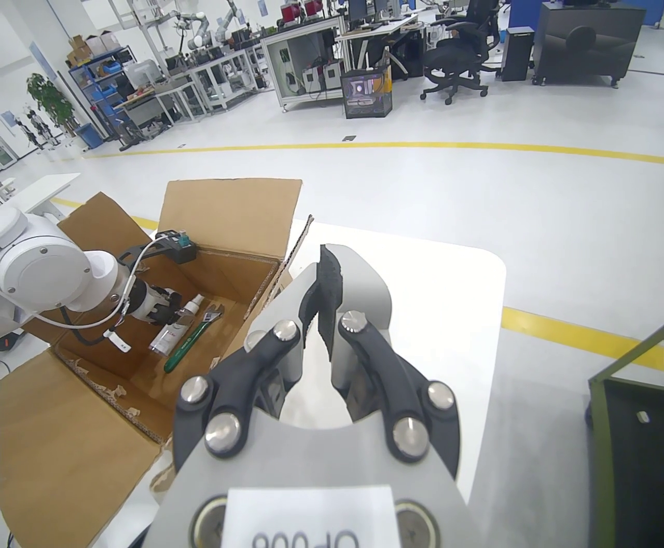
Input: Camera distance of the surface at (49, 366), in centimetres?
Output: 29.2 centimetres
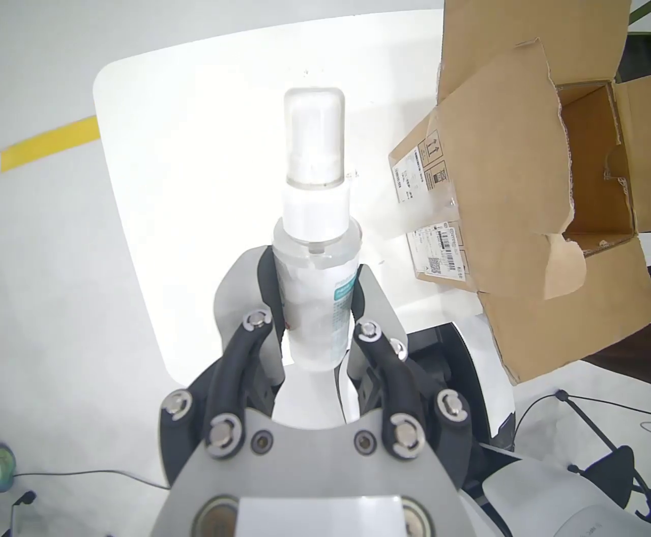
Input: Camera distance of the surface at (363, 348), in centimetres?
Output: 8.7 centimetres
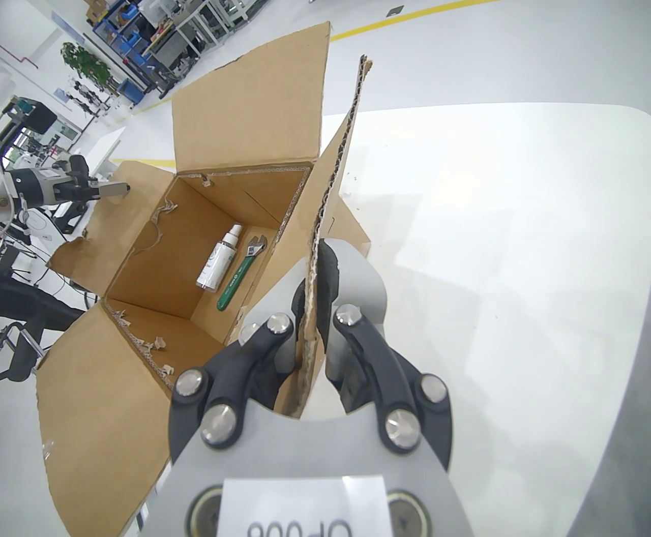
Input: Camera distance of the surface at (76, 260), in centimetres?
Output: 41.2 centimetres
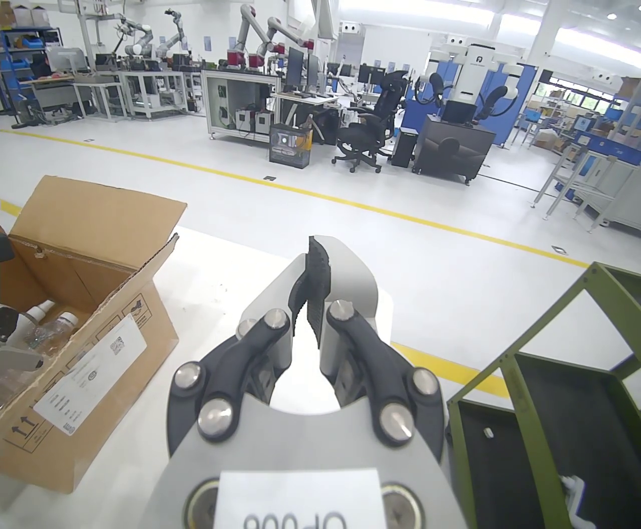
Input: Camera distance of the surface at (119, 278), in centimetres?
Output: 35.0 centimetres
